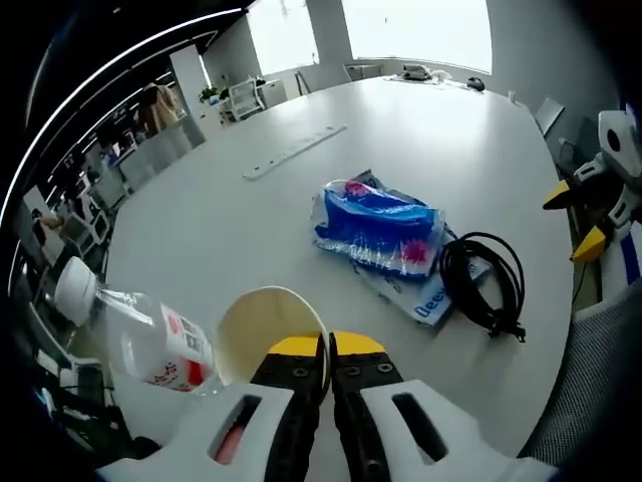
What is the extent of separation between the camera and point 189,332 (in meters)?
0.108

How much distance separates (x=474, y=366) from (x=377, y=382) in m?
0.149

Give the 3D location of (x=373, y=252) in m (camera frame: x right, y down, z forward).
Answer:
(0.047, 0.013, 0.210)

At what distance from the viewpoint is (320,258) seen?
0.242 metres

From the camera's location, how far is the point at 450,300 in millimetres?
153

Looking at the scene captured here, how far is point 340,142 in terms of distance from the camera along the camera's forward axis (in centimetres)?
44.3

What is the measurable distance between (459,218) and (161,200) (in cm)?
68.9

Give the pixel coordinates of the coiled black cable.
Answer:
(485,279)

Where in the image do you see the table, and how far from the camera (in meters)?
(251, 216), 0.316 meters

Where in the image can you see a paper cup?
(263,318)

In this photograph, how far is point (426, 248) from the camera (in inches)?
7.52

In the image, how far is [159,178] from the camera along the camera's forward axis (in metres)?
0.608

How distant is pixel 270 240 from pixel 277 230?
0.061 ft

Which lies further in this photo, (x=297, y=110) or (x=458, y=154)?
(x=297, y=110)

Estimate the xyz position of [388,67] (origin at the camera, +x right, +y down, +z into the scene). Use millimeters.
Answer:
(732, -2030, 1823)

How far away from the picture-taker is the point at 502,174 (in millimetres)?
294

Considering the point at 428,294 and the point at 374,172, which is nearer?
the point at 428,294

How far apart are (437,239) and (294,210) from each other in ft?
0.660

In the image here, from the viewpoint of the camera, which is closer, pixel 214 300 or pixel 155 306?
pixel 155 306

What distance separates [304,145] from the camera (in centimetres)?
46.1
